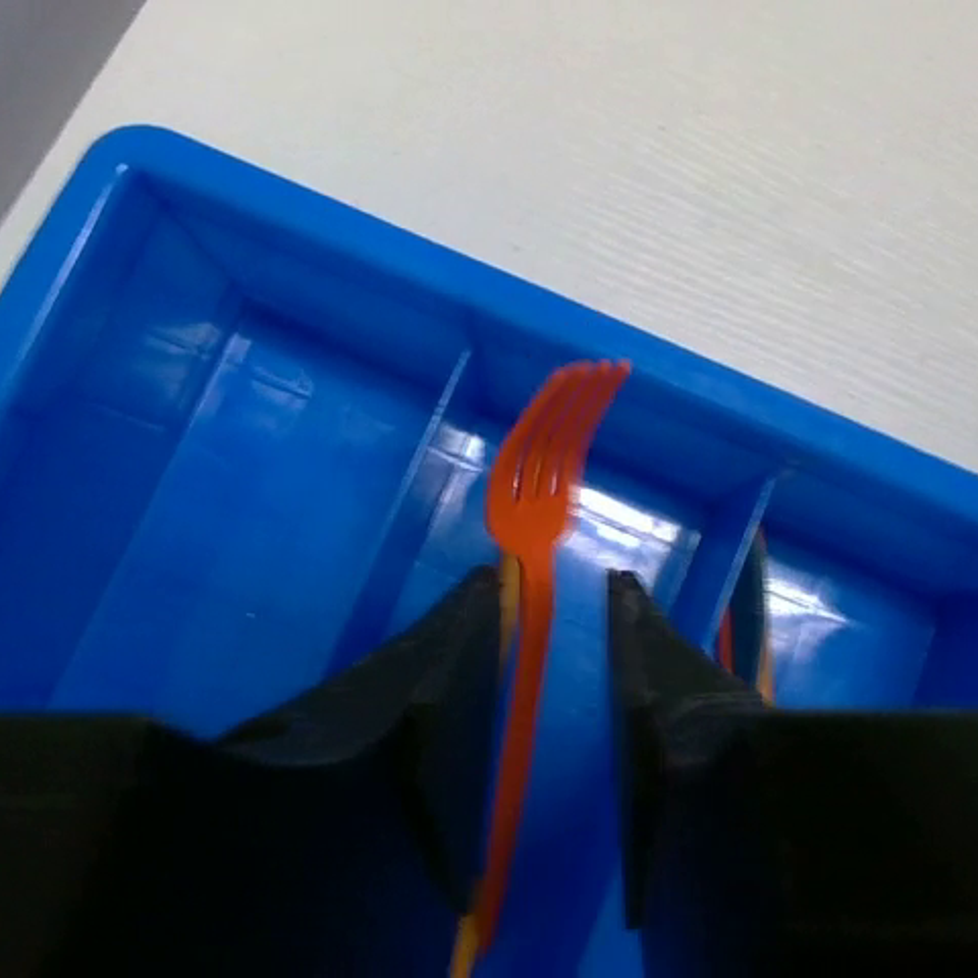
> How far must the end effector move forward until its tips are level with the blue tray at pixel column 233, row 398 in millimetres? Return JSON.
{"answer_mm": 98}
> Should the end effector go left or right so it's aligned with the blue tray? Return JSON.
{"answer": "left"}
